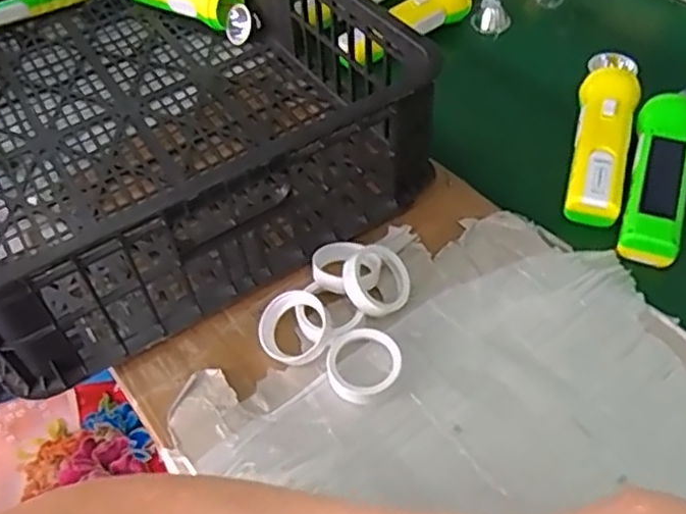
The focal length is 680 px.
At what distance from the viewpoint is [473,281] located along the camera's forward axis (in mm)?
528

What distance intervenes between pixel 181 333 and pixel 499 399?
23.2cm

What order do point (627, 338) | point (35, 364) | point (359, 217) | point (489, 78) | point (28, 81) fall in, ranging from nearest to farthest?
point (35, 364), point (627, 338), point (359, 217), point (28, 81), point (489, 78)

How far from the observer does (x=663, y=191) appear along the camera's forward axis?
21.08 inches

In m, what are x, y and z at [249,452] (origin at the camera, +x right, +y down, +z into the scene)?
(-0.062, 0.127, 0.450)

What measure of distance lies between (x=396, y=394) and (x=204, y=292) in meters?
0.164

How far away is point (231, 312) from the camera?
517 mm

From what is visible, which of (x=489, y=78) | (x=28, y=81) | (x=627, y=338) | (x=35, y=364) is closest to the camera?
(x=35, y=364)

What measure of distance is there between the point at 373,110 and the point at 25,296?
0.256 meters

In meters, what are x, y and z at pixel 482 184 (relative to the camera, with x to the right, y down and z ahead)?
(0.173, -0.092, 0.856)

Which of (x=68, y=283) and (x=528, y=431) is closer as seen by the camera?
(x=528, y=431)

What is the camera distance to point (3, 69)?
2.141 feet

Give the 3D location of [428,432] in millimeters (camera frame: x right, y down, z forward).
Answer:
(56, 116, 462)

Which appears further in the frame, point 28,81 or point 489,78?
point 489,78

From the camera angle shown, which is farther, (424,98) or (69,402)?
(69,402)

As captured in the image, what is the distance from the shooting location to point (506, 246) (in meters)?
0.544

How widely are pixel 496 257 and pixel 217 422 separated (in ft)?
0.807

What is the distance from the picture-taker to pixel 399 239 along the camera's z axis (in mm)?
556

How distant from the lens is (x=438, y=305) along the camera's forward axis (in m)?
0.517

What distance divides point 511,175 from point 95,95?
504mm

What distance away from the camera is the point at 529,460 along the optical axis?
0.449 metres

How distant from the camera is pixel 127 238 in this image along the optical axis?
1.384 ft

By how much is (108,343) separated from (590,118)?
0.433 m
